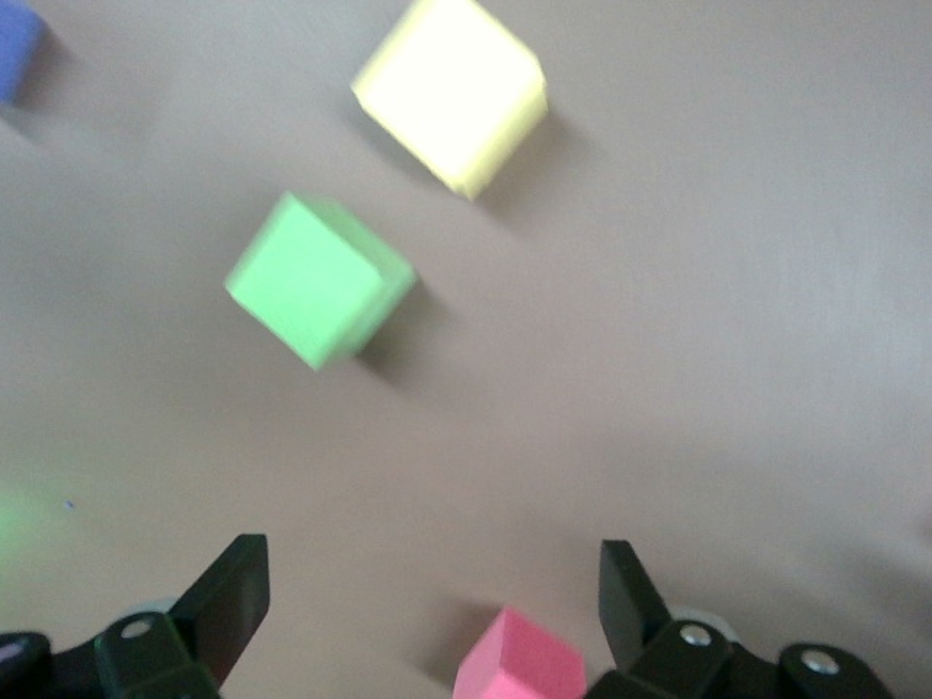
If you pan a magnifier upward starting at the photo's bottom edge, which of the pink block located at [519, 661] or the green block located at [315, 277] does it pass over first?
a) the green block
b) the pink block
b) the pink block

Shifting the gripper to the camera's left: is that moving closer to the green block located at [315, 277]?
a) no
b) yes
b) yes

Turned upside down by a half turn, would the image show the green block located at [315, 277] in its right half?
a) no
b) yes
b) yes

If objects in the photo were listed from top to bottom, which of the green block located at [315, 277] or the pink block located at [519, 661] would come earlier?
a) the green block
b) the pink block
a) the green block

